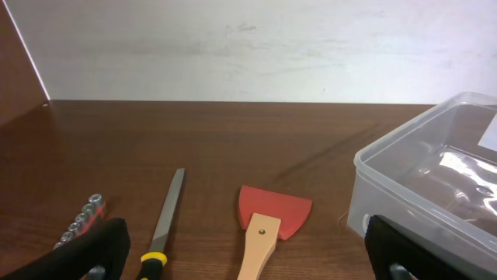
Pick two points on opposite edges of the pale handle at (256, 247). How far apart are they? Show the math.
True size ≈ 3.0 cm
Edges: (245, 246), (273, 251)
Apparent size = √((273 - 245)² + (251 - 246)²) = 28 px
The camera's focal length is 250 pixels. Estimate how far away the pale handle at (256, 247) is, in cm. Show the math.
Depth = focal length × true size / apparent size = 250 × 3.0 / 28 = 26.8 cm
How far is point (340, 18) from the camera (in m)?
0.52
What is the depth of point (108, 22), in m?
0.55
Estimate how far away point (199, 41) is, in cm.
56.1
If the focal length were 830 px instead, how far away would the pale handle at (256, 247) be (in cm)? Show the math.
Depth = focal length × true size / apparent size = 830 × 3.0 / 28 = 88.9 cm
